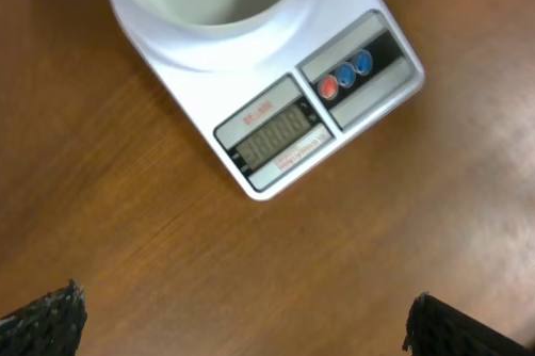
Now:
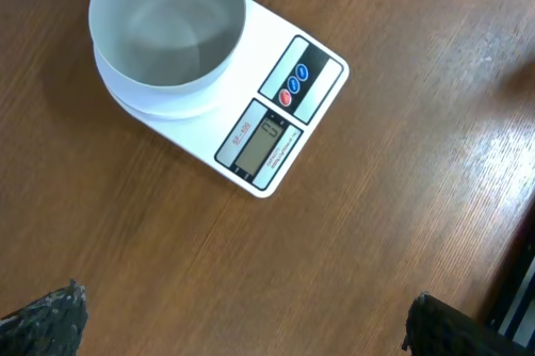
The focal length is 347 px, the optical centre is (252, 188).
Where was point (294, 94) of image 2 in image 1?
[342, 86]
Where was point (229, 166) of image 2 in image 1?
[228, 149]
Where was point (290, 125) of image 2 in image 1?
[321, 123]
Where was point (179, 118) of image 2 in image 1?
[186, 66]
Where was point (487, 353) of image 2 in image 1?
on the gripper
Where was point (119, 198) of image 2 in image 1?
[87, 137]
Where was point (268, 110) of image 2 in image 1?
[301, 95]
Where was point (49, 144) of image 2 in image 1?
[22, 39]
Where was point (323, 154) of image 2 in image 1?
[347, 171]
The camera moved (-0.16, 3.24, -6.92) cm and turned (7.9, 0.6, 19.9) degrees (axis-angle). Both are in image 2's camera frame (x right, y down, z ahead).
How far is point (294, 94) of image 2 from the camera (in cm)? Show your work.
Match in image 1: (342, 86)
Lens distortion: small
With the camera's turn undone = (342, 86) rotated by (-7.9, -0.6, -19.9) degrees = (305, 113)
Parallax in y = 113 − 94 = 19 px
Pixels from centre = 113 − 188 = -75 px
Depth = (focal length × move down − pixels from centre × move ahead) / parallax = (347 × 3.24 − (-75) × (-6.92)) / 19 = (1124.28 − 519) / 19 = 605.28 / 19 = 31.9 cm
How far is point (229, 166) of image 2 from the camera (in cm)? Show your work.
Match in image 1: (228, 149)
Lens distortion: small
With the camera's turn undone = (228, 149) rotated by (-7.9, -0.6, -19.9) degrees = (221, 207)
Parallax in y = 207 − 166 = 41 px
Pixels from centre = 207 − 188 = 19 px
Depth = (focal length × move down − pixels from centre × move ahead) / parallax = (347 × 3.24 − 19 × (-6.92)) / 41 = (1124.28 − (-131.48)) / 41 = 1255.76 / 41 = 30.6 cm
